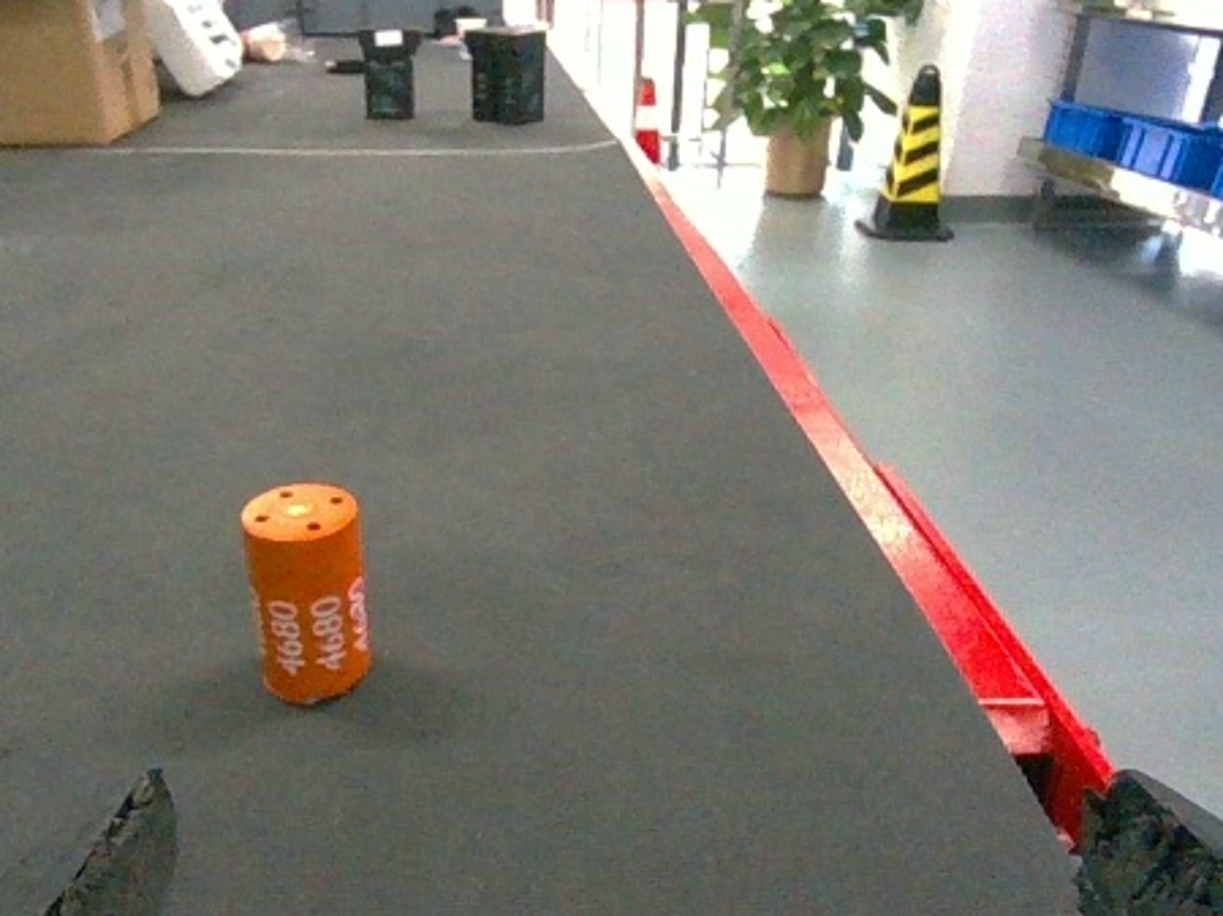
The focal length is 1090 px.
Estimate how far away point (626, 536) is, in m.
0.57
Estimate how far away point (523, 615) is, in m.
0.50
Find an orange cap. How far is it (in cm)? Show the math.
Position in the image: (303, 525)
Endpoints: (297, 484), (317, 700)
Size in the image = sqrt((317 - 297)^2 + (700 - 484)^2) = 217 px
Physical size ≈ 8.6 cm
Depth = focal length * physical size / size in the image = 1090 * 8.6 / 217 = 43.2 cm
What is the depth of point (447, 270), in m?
0.99
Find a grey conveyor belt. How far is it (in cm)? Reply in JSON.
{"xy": [667, 841], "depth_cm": 37.7}
